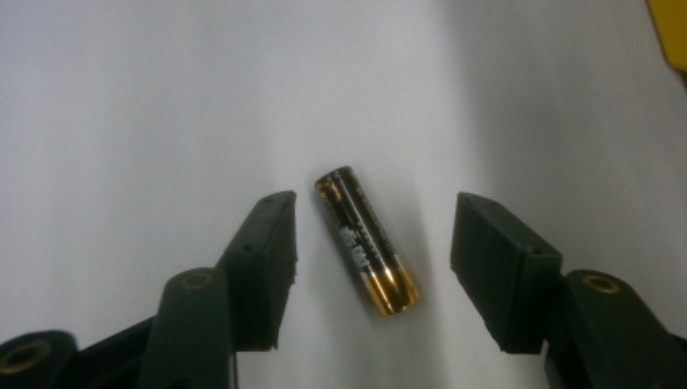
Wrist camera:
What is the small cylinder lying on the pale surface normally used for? It is normally used to power small electronic devices.
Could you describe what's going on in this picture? A black and gold cylindrical battery lies on a plain, pale surface. Two dark gripper fingers reach in from the bottom, one on either side of it. Part of something yellow shows in the top right corner.
How far does the battery at column 366, row 239 sit from the surface at column 363, row 91? About 2.3 inches.
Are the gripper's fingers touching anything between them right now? No, they're open.
Am I right that the surface at column 80, row 151 is closer to the camera than the surface at column 261, row 240, or not? Answer yes or no. No.
Please tell me the depth of the battery at column 366, row 239 as seen from the camera. About 4.3 inches.
